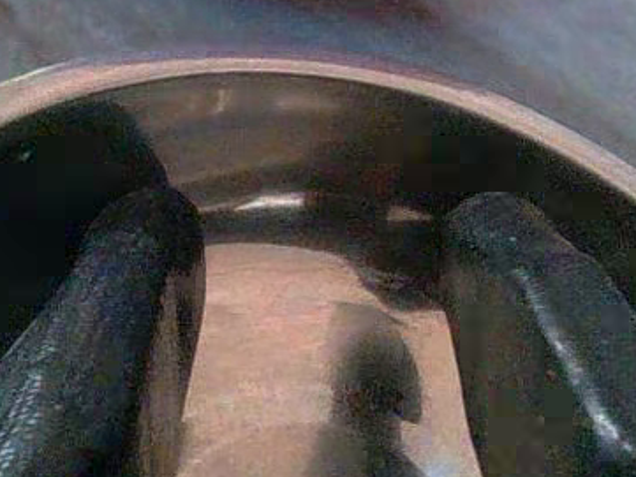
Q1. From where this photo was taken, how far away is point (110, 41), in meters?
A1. Roughly 0.117 m from the viewpoint.

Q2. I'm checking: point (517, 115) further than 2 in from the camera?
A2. Yes.

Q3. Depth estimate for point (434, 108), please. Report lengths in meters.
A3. I'd say 0.111 m.

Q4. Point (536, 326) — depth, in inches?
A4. 2.7 in.

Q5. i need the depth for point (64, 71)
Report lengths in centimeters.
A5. That's 9.8 cm.

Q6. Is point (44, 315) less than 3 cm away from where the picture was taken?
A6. No.

